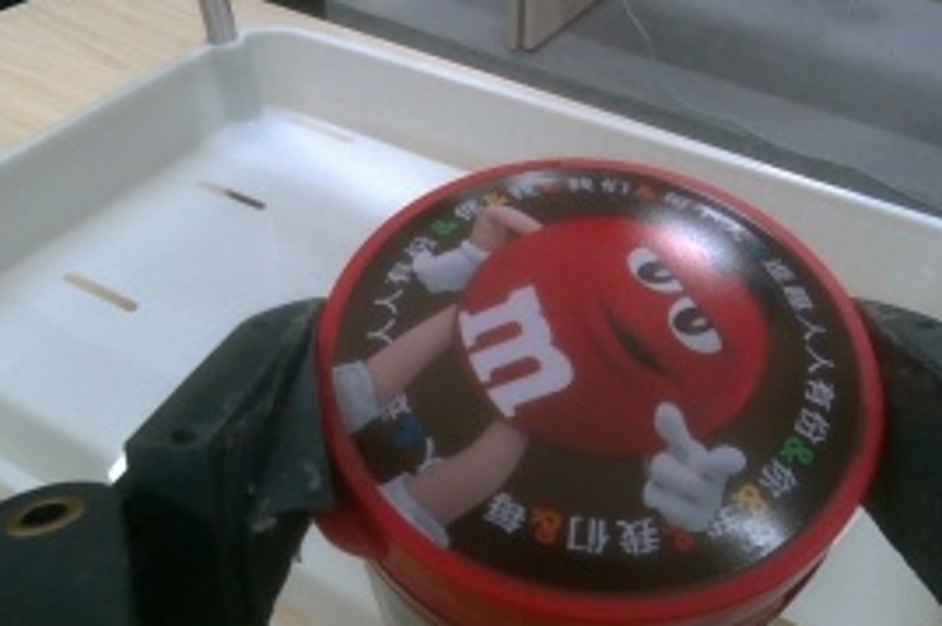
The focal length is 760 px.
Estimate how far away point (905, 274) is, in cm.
25.8
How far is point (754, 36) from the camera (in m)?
1.886
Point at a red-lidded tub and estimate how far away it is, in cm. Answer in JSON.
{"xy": [600, 361], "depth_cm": 8.2}
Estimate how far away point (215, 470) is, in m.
0.064
